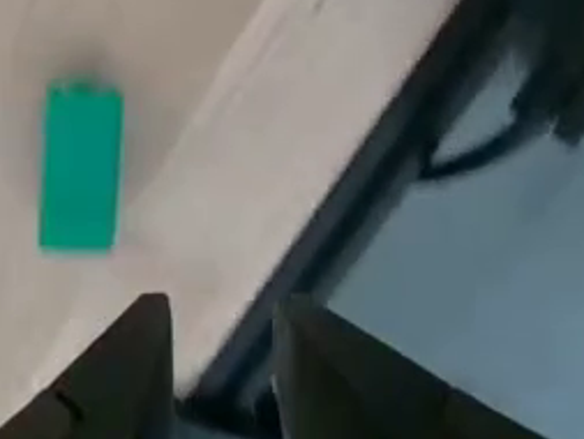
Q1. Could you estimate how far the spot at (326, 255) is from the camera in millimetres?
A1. 214

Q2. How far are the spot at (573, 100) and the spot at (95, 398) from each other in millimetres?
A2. 154

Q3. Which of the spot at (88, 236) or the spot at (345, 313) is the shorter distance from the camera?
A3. spot at (88, 236)

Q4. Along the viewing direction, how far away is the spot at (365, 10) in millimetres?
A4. 183

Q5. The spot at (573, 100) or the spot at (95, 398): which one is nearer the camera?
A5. spot at (95, 398)

